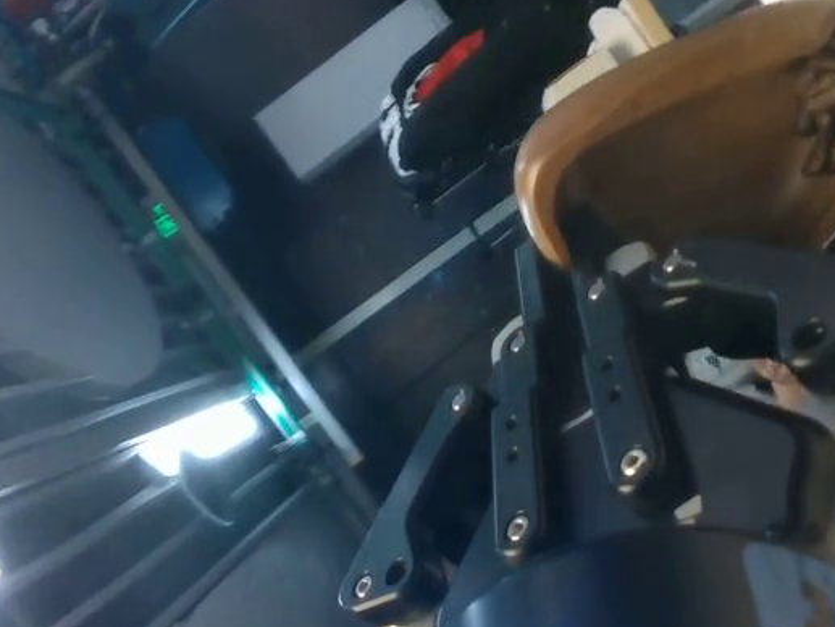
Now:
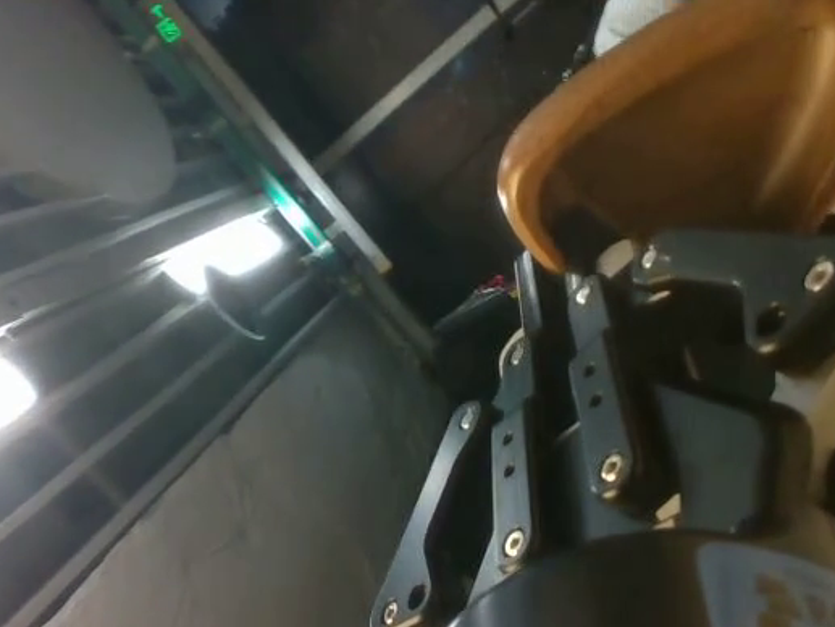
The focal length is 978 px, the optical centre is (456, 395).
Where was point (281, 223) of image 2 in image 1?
[258, 411]
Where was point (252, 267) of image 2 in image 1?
[225, 452]
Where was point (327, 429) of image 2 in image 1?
[285, 620]
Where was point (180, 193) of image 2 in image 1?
[162, 377]
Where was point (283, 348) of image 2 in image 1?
[248, 534]
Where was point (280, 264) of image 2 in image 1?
[252, 450]
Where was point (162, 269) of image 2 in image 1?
[137, 450]
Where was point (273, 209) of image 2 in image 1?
[251, 397]
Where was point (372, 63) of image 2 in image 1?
[357, 270]
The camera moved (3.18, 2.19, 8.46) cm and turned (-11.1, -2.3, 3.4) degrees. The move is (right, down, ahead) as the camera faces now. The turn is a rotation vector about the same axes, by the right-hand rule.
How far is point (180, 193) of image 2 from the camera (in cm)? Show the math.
Same point in image 1: (162, 377)
Lens distortion: small
With the camera's turn undone = (162, 377) rotated by (11.1, 2.3, -3.4) degrees = (193, 202)
Shift in x = 193 - 180 = 13 px
Pixels from centre = 193 - 456 = -263 px
Depth = (focal length · move right - pixels from centre · move ahead) / shift = (978 · 3.18 - (-263) · 8.46) / 13 = (3110.04 - (-2224.98)) / 13 = 5335.02 / 13 = 410.4 cm
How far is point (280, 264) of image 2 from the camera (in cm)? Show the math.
Same point in image 1: (252, 450)
Lens distortion: small
With the camera's turn undone = (252, 450) rotated by (11.1, 2.3, -3.4) degrees = (289, 271)
Shift in x = 289 - 280 = 9 px, too small to triangulate
Depth by eye ≈ 437.3 cm
